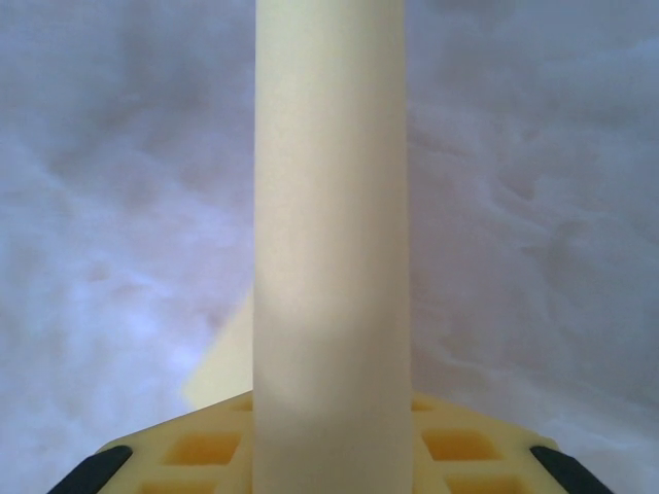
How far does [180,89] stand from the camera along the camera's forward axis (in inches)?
8.79

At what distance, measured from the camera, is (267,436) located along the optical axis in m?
0.057

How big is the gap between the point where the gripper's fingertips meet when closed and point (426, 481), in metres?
0.040

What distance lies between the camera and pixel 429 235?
5.97 inches

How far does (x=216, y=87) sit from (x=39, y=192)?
6.32 inches

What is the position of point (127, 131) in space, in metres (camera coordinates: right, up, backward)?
(-0.121, 0.072, -0.240)

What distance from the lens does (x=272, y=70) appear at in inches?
2.39

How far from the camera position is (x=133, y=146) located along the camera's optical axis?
0.236 m

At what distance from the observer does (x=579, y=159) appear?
133 millimetres

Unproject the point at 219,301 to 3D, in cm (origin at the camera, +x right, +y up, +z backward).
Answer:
(-5.2, -2.4, -19.3)

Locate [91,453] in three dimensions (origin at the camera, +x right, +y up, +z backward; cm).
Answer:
(-13.2, -11.2, -22.1)

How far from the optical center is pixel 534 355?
0.132 m

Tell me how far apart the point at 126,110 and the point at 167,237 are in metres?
0.091

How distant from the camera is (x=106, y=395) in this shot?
0.221 m

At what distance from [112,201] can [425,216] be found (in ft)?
0.610

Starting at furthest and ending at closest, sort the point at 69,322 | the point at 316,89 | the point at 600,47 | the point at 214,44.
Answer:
the point at 69,322 > the point at 214,44 > the point at 600,47 > the point at 316,89

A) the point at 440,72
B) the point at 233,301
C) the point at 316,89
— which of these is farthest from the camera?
the point at 233,301

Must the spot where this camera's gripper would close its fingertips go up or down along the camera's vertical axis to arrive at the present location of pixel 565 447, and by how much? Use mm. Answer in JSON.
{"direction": "down", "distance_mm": 26}

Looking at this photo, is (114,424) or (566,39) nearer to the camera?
(566,39)

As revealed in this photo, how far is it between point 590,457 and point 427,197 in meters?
0.099

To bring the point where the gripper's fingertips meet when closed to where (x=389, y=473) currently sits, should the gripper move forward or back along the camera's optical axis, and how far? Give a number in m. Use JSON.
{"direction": "back", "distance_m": 0.039}

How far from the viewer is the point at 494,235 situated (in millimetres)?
141

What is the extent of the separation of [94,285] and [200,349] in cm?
9.1

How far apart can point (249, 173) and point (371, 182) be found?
147mm

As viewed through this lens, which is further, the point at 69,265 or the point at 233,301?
the point at 69,265

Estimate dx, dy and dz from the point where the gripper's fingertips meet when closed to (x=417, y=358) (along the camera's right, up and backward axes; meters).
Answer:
(0.032, -0.004, -0.055)

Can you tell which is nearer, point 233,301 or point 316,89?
point 316,89
